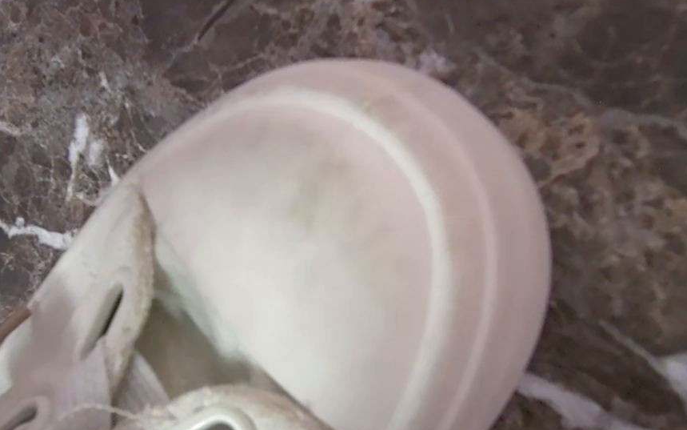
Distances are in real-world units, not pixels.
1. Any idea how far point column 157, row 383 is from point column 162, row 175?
3.9 centimetres
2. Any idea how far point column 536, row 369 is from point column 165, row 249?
8.2 centimetres
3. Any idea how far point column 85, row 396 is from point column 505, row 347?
7.7 centimetres
